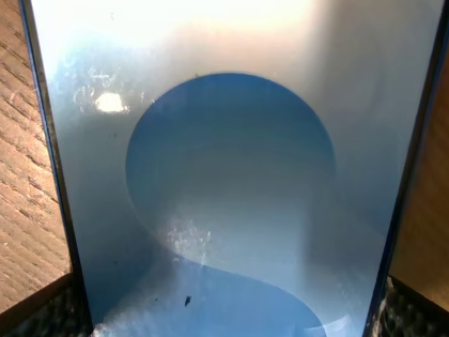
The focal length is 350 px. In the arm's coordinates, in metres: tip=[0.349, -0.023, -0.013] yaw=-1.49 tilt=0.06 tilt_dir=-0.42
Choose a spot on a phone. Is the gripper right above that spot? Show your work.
Phone: pixel (234, 90)
Spot straight below the gripper: (225, 294)
Gap right in the picture ~ 0.002 m
Gap up in the picture ~ 0.056 m
Picture right, in the arm's axes = (cos(yaw), sin(yaw)) = (cos(-1.49), sin(-1.49)) = (0.081, -0.997)
Picture up, in the arm's axes = (-sin(yaw), cos(yaw)) = (0.997, 0.081)
Move = gap right * picture right + gap up * picture up = 0.002 * (0.081, -0.997) + 0.056 * (0.997, 0.081) = (0.056, 0.003) m
Goal = tip + move = (0.349, -0.023) + (0.056, 0.003) = (0.405, -0.020) m
Length of the move = sqrt(0.056**2 + 0.003**2) = 0.056 m
Lined up (within 0.02 m)? 0.056 >= 0.02, so no
